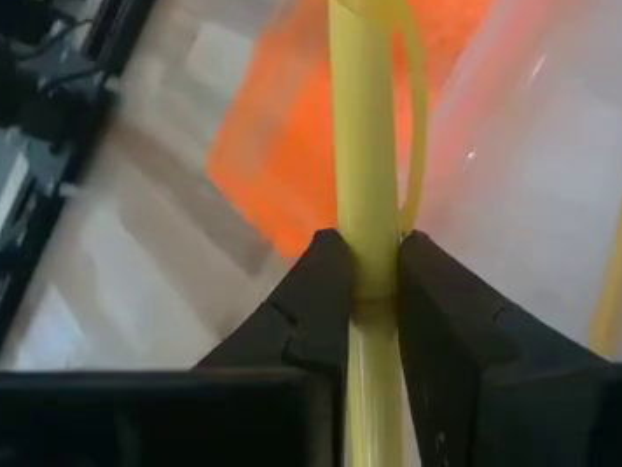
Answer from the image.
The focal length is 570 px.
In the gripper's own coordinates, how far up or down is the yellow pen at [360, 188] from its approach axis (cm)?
up: 1.5
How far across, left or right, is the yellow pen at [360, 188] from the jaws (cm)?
left: 0.2
